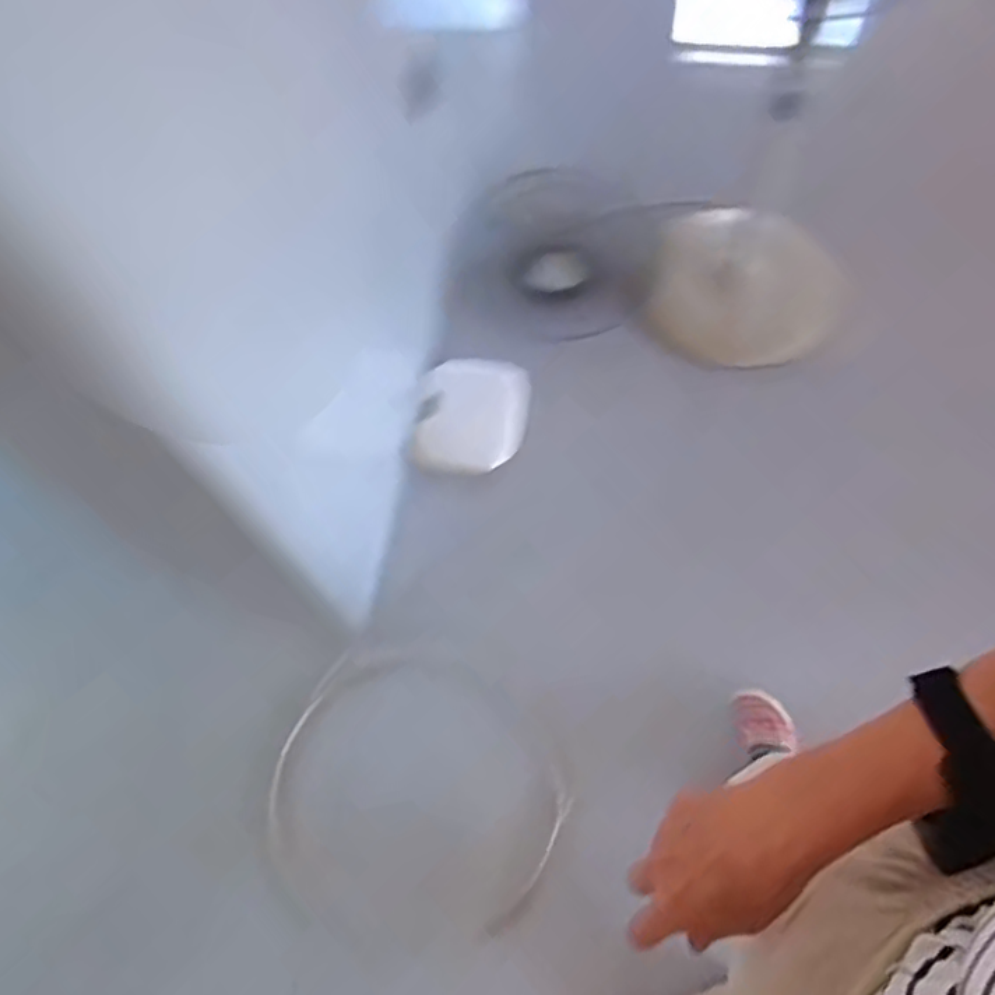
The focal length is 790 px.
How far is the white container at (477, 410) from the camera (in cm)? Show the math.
Opposite edges: (417, 417), (528, 417)
Physical size ≈ 21.7 cm
Size in the image = 528 − 417 = 111 px
Depth = focal length × physical size / size in the image = 790 × 21.7 / 111 = 154.4 cm
